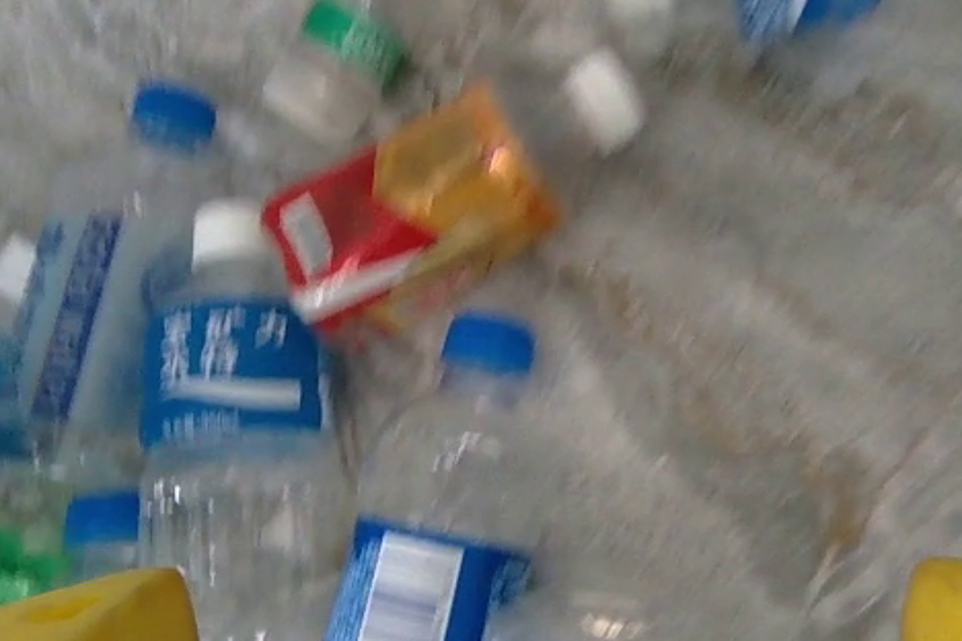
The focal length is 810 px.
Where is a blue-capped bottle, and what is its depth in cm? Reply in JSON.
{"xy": [445, 537], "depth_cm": 23.0}
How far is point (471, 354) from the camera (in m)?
0.26
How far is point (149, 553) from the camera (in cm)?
25.1
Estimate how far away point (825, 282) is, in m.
0.27
